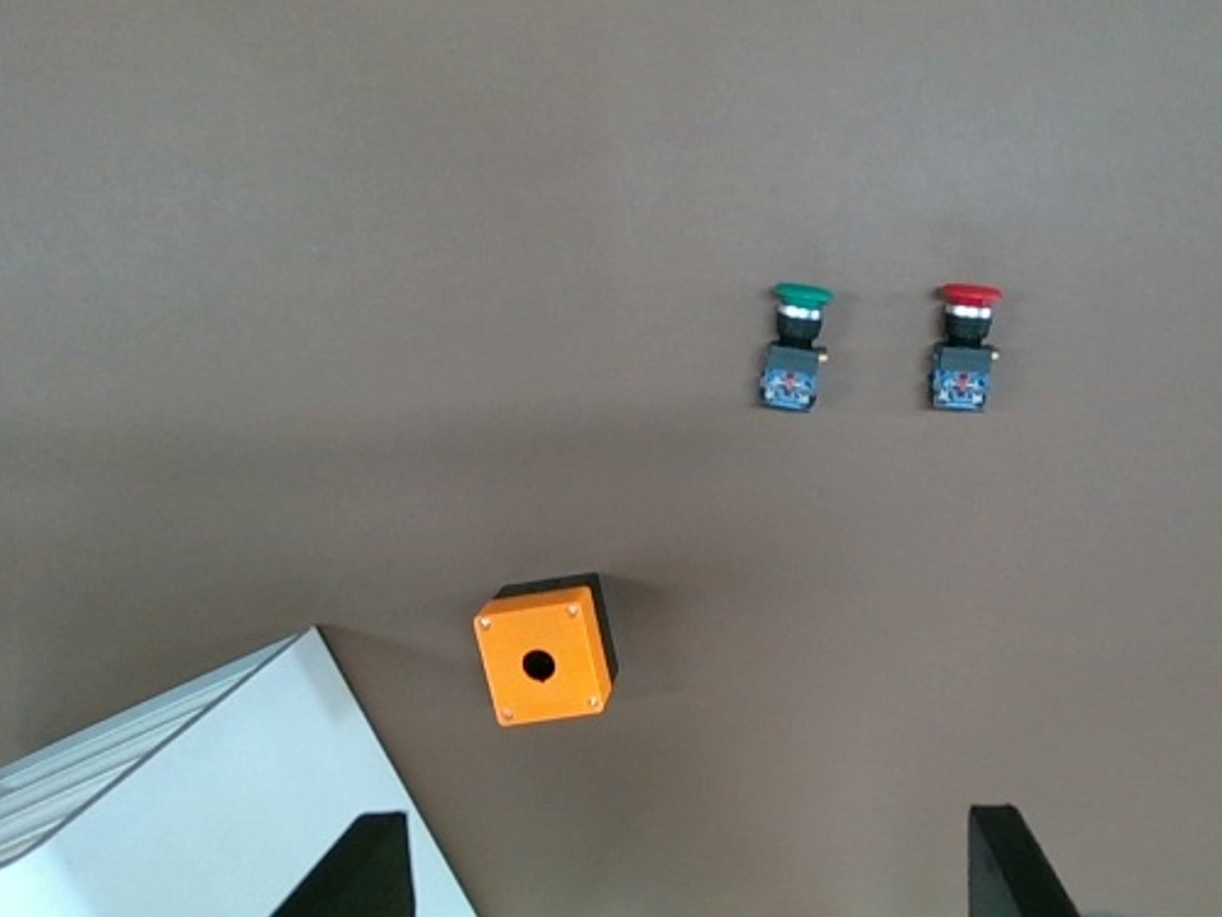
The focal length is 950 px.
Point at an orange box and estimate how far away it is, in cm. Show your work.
Pixel: (543, 637)
Endpoints: (484, 660), (610, 641)
Size in the image = √((610 - 484)² + (660 - 641)²) = 127 px
Actual size ≈ 8.3 cm
Depth = focal length × actual size / size in the image = 950 × 8.3 / 127 = 62.1 cm
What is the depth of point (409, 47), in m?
0.595
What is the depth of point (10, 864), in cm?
40.4
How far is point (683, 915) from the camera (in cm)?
72.5
